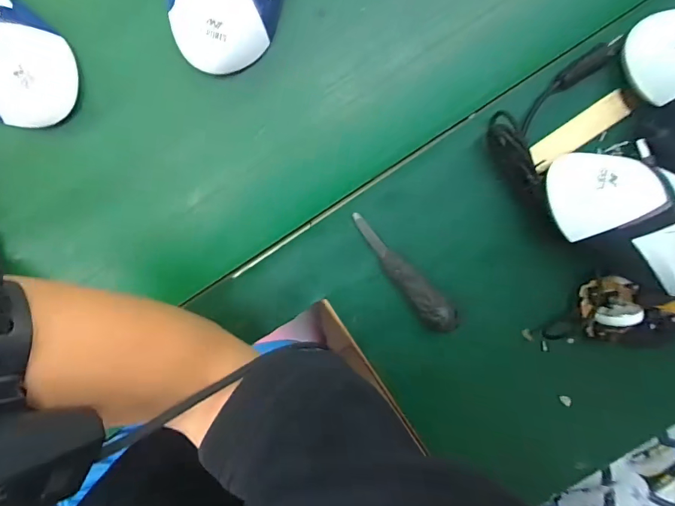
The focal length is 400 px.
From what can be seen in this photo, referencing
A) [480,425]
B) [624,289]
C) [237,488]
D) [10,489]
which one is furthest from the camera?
[480,425]

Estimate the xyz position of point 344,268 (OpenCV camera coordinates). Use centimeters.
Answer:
(0.4, 1.1, 29.0)

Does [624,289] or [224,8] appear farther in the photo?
[624,289]

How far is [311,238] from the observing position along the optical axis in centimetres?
28.7

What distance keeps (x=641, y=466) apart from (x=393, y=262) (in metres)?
0.587

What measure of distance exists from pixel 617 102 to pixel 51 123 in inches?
15.04

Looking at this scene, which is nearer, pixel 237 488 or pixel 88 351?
pixel 88 351

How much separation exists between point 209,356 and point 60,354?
70 mm

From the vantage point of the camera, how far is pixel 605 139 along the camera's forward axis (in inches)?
11.87

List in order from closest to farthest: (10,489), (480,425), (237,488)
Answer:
(10,489) → (237,488) → (480,425)

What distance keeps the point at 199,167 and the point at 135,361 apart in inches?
6.32

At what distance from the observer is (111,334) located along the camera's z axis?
17.8cm

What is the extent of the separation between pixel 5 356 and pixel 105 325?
4.0cm

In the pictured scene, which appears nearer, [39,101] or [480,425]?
[39,101]

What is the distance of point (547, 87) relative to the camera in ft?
0.934

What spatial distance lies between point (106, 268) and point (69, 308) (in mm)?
128

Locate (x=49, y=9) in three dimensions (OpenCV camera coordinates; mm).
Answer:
(-189, -160, 251)

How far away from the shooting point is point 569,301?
310 mm

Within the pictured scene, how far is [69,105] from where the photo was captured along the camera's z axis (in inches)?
9.90

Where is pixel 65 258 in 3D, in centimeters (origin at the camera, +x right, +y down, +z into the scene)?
(-19.4, 0.4, 27.3)

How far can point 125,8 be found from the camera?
25.6cm

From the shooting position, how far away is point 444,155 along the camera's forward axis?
11.42 inches

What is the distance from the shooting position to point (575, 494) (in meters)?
0.607
